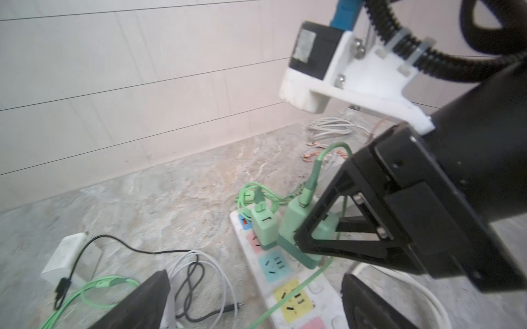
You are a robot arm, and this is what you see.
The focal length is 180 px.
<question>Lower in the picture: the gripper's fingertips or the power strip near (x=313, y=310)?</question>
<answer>the power strip near (x=313, y=310)</answer>
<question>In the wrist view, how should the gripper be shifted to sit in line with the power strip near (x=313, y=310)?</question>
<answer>right 6.6 cm and down 12.6 cm</answer>
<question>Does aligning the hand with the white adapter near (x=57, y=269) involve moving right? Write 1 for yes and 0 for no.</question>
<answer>0</answer>
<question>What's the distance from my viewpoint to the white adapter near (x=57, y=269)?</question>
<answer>24.5 cm</answer>
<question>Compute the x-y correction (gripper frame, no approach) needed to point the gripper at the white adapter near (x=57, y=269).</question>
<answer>left 26.1 cm and down 12.6 cm</answer>
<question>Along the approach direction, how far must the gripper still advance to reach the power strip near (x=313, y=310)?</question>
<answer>5.6 cm</answer>
